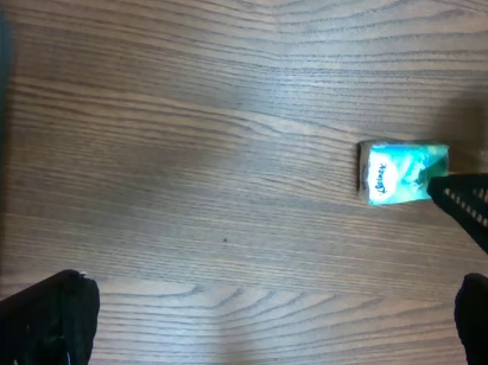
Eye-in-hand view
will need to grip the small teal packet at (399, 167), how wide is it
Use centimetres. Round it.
5 cm
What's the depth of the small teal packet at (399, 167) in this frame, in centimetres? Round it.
33 cm
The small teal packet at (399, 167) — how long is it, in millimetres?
79 mm
